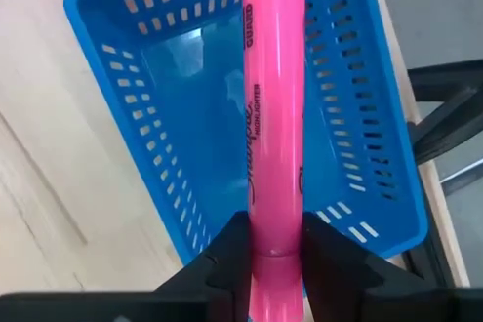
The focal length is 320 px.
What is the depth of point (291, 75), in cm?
8.8
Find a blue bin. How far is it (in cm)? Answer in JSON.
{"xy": [159, 36], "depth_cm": 16.4}
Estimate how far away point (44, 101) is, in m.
0.16
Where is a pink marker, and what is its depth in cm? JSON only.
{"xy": [272, 7], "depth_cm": 8.4}
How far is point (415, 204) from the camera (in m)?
0.15
